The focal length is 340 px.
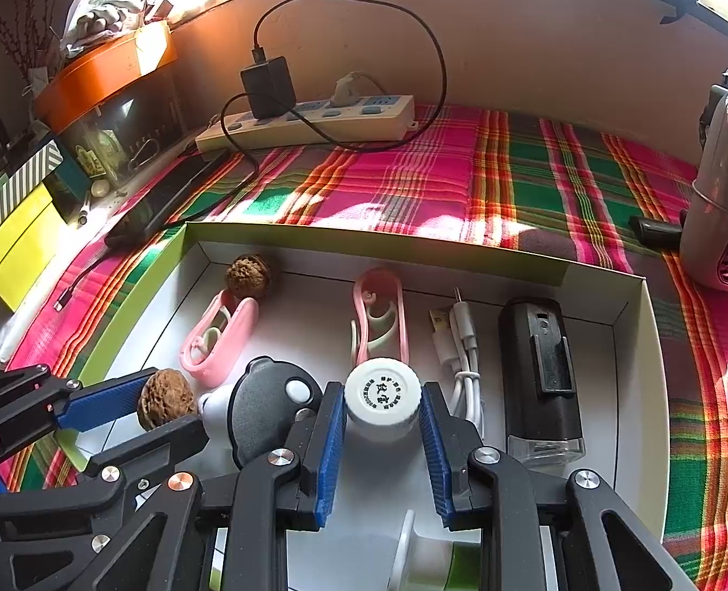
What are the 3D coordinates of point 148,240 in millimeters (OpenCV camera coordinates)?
(-189, -50, 248)

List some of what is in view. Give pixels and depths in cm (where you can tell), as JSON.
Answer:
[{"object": "white cable", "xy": [461, 352]}, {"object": "power strip", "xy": [341, 129], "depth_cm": 28.6}, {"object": "black-and-white round gadget", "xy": [266, 411], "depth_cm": 10.8}, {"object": "small white round-capped bottle", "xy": [381, 398], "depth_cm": 11.0}]

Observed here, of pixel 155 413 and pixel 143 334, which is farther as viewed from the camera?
pixel 143 334

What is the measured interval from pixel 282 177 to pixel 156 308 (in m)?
0.154

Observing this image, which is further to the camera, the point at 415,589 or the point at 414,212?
the point at 414,212

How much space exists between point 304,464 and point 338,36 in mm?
434

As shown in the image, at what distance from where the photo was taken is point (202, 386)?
0.144 metres

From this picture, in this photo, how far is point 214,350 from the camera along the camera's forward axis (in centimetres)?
13.6

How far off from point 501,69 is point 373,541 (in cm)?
41.9

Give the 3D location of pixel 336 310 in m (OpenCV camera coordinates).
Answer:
(-0.013, 0.007, 0.160)

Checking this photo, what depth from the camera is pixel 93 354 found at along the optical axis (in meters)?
0.125

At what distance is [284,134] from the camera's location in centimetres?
30.9

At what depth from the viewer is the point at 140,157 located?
39.5 centimetres

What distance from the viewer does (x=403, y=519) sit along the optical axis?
9.8 cm

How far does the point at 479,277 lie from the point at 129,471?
15.7 centimetres

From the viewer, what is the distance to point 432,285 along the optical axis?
0.151m

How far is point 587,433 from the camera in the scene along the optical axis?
102 millimetres

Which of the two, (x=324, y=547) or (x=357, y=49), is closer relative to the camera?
(x=324, y=547)
